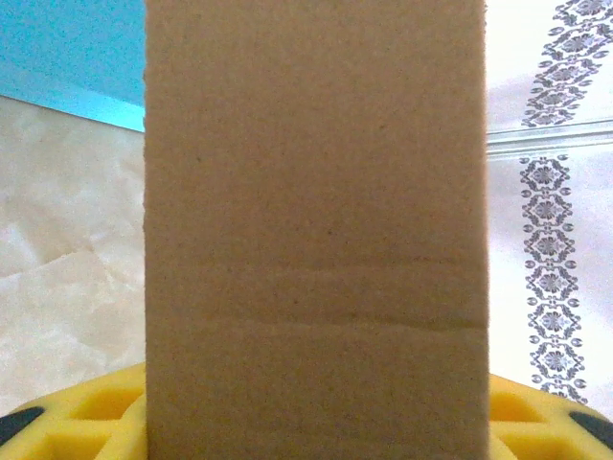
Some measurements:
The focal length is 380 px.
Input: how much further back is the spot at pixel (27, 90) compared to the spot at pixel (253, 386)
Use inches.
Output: 5 inches
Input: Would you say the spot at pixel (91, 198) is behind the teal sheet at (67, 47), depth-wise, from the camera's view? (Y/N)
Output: Y
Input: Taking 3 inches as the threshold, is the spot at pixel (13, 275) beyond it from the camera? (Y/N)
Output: Y
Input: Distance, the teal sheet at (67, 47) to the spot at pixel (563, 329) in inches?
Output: 27 inches
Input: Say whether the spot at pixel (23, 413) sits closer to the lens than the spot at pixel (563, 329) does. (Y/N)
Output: Y
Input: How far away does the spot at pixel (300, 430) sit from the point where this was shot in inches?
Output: 2 inches
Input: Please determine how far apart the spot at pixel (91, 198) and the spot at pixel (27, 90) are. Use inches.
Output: 3 inches
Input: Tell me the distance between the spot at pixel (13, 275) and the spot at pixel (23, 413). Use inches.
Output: 6 inches
